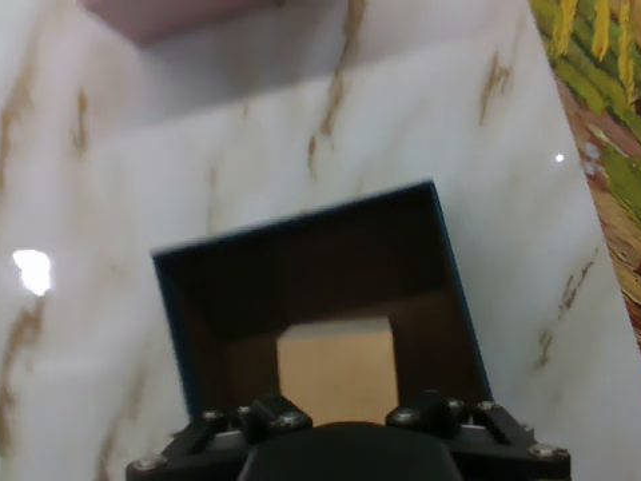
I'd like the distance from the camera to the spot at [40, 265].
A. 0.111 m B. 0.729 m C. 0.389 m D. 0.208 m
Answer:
C.
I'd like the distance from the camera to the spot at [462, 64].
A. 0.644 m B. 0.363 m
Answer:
B.
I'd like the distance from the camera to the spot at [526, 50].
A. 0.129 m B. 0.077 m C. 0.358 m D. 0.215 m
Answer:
C.
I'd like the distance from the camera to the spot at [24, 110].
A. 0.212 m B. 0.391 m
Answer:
B.
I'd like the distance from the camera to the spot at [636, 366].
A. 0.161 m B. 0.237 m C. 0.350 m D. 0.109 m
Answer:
C.
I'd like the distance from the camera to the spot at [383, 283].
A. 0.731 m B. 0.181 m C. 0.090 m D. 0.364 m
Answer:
D.
